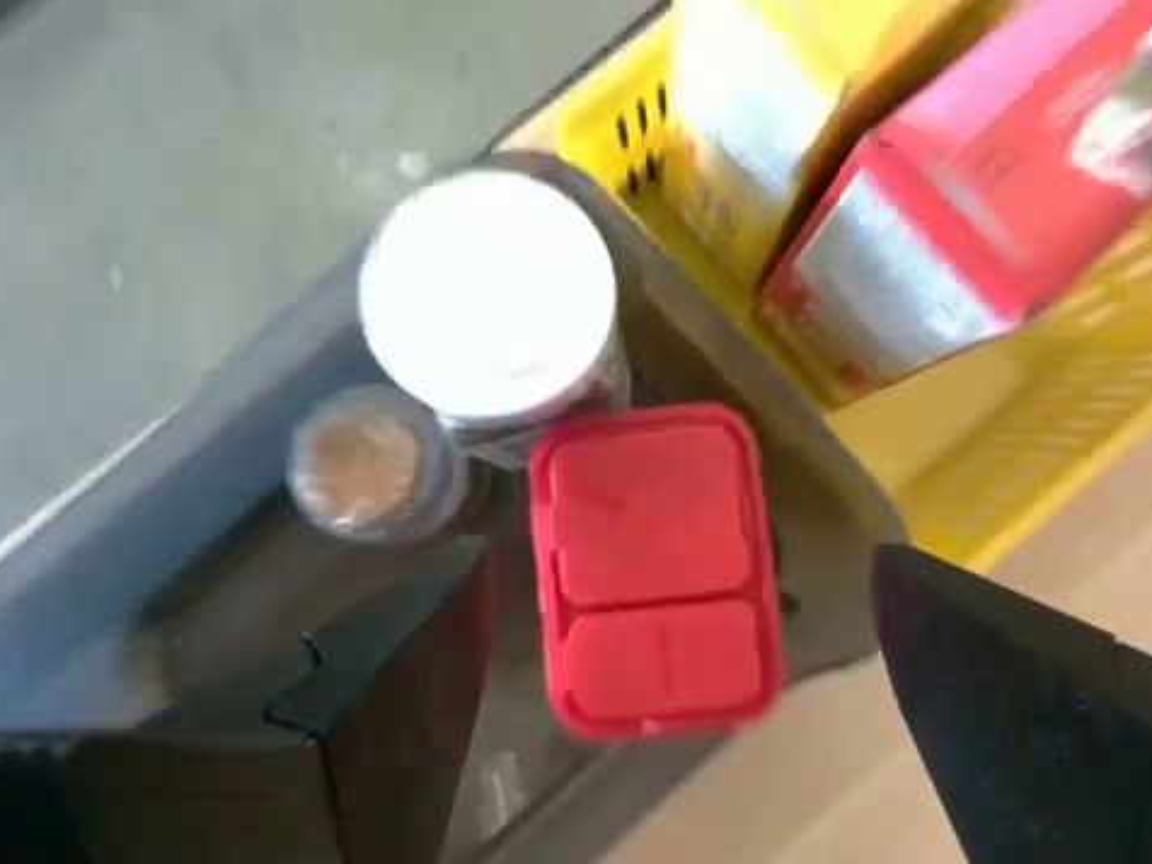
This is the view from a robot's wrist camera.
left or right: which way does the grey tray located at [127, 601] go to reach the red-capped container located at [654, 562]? right
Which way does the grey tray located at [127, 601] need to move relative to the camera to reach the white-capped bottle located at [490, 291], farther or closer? closer
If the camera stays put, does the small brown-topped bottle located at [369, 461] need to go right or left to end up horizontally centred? right
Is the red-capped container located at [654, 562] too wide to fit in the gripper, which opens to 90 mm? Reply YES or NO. NO
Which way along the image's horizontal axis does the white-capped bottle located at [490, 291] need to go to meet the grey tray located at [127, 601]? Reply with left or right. left
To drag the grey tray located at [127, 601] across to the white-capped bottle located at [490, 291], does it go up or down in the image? up
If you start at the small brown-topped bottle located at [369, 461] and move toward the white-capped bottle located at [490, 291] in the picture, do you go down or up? up
